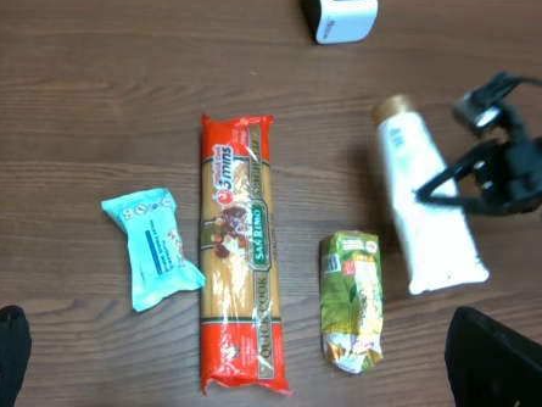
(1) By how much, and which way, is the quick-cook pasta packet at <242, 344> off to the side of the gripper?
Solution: right 11 millimeters
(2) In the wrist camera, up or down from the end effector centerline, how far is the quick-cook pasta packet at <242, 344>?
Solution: down 233 millimeters
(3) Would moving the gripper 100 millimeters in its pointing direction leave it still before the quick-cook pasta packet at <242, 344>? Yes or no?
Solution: yes
